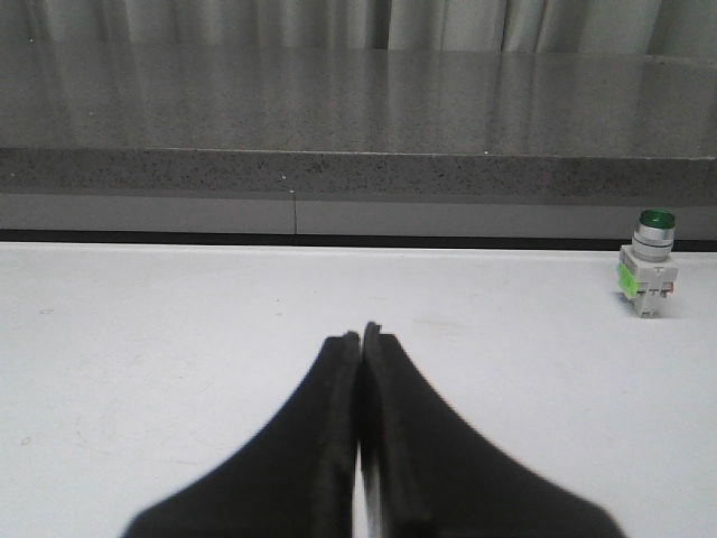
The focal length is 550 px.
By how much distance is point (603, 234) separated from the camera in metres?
0.535

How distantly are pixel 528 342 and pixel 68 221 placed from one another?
435 mm

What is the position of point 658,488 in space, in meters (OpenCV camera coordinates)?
(0.161, 0.131, 0.298)

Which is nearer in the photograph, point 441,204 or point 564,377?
point 564,377

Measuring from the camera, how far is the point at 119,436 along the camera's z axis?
1.058 feet

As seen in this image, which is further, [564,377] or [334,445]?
[564,377]

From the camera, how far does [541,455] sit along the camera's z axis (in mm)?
316

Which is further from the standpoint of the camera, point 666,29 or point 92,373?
point 666,29

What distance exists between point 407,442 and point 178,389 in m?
0.316

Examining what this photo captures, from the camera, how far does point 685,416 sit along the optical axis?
0.345m

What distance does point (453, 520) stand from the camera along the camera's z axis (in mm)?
57

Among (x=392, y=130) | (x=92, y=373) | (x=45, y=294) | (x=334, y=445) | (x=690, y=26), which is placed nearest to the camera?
(x=334, y=445)

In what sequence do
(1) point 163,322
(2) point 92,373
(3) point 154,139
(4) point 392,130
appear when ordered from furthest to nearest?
(4) point 392,130, (3) point 154,139, (1) point 163,322, (2) point 92,373

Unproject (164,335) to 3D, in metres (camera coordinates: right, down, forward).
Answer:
(-0.145, 0.068, 0.409)

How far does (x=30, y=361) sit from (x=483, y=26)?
3.005 ft

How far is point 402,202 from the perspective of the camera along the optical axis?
0.526 m

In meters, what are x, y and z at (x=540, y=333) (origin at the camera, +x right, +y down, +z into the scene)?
(0.137, 0.068, 0.419)

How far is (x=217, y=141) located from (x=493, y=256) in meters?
0.281

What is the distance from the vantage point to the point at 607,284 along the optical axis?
48.3 cm

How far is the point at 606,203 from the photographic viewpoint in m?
0.512

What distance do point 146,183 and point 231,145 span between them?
0.085m

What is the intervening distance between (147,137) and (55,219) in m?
0.121

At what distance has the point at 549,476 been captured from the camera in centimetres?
30.4
